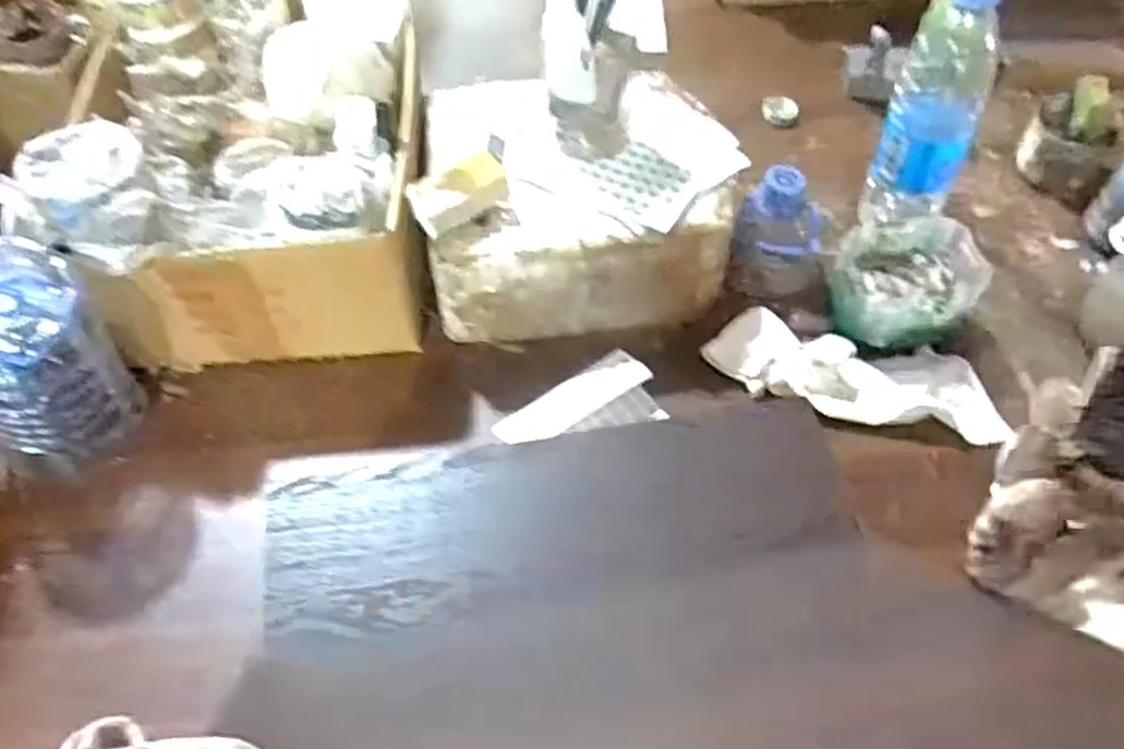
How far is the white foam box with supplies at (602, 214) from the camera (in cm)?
66.0
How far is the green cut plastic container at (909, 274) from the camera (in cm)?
65.1
